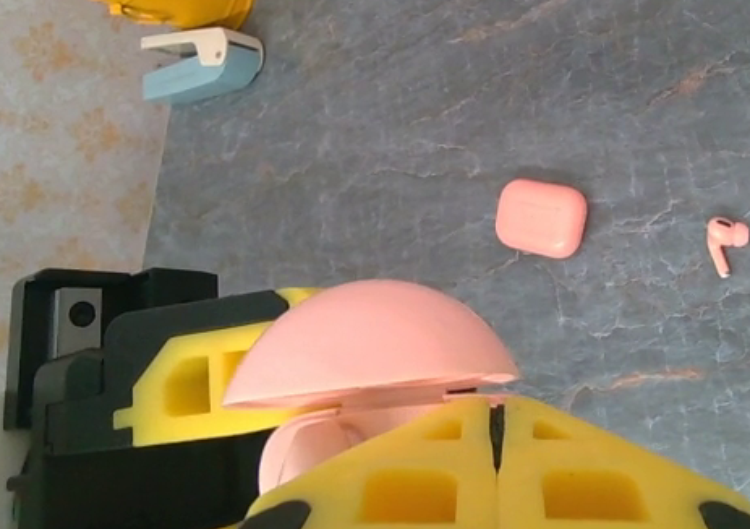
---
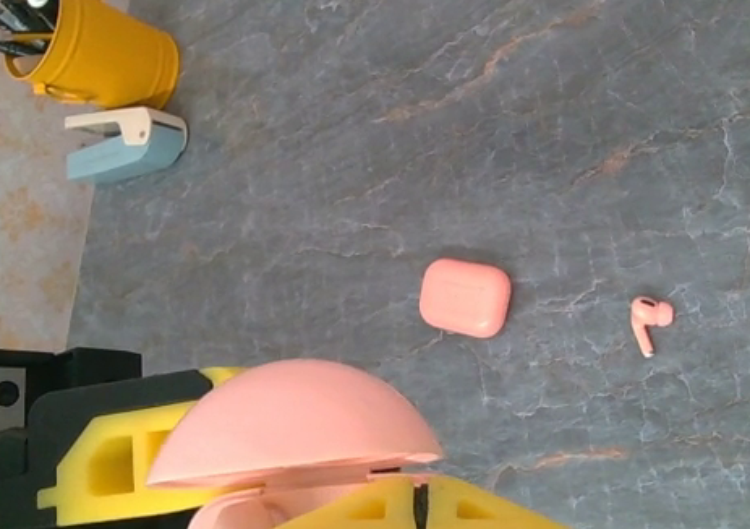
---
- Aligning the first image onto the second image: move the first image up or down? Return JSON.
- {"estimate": "down"}
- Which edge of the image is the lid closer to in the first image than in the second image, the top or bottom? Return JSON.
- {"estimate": "top"}
